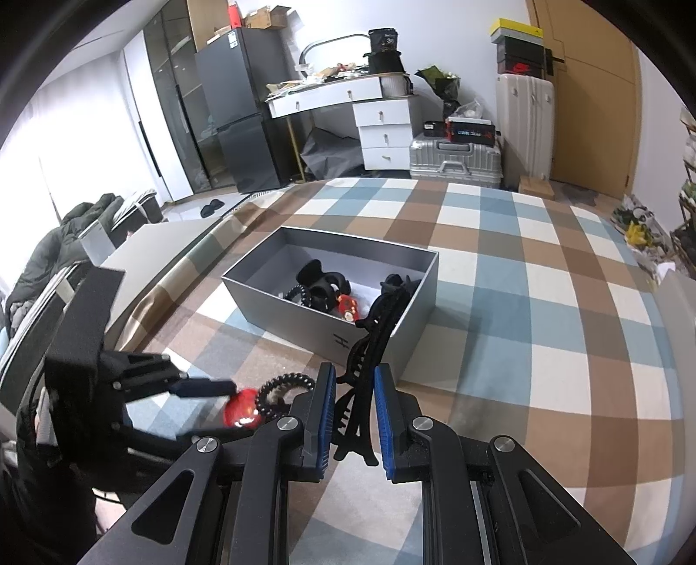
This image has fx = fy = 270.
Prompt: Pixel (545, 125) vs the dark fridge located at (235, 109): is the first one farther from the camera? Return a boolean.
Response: False

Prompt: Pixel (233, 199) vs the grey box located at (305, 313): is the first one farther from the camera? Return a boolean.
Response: True

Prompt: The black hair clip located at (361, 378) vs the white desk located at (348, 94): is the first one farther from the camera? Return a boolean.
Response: False

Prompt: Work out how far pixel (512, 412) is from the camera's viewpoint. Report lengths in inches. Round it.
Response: I'd estimate 7 in.

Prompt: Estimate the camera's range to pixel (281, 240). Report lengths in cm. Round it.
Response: Maybe 29 cm.

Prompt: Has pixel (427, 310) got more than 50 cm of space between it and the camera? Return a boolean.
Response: False

